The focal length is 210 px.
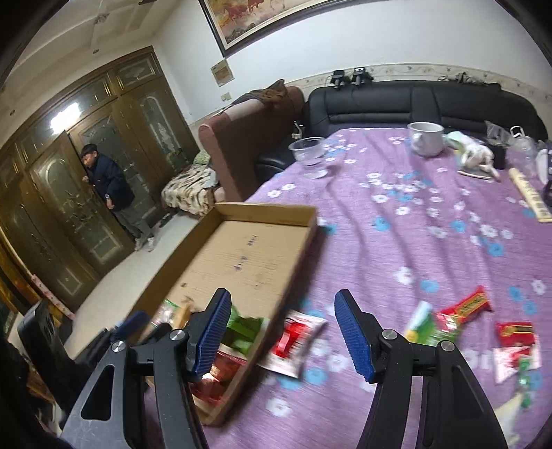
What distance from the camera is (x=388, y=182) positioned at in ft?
1.149

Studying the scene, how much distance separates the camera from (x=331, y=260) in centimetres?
26.5

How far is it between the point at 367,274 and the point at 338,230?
0.295ft

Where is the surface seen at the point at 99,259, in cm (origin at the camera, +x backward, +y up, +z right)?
(-213.5, -42.7, -240.2)

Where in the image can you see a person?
(109, 193)

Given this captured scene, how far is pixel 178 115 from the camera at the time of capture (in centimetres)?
279.5

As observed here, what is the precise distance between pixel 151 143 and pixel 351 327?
334.7 centimetres

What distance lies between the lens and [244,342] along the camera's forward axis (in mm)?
194

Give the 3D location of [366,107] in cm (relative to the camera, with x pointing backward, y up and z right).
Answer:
(-120.5, 80.7, 60.4)

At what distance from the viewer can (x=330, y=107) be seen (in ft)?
4.528

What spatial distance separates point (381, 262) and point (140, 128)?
3304mm

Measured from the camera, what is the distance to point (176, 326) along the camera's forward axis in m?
0.206

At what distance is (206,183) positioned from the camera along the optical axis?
176.9cm

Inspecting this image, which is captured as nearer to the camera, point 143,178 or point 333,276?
point 333,276

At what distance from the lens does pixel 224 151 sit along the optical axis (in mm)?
1277

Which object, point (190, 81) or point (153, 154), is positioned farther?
point (153, 154)

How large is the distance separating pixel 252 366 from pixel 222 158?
1.300 m

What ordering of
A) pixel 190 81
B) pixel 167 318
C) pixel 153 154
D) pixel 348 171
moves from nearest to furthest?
pixel 167 318
pixel 348 171
pixel 190 81
pixel 153 154

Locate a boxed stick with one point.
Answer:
[529,196]
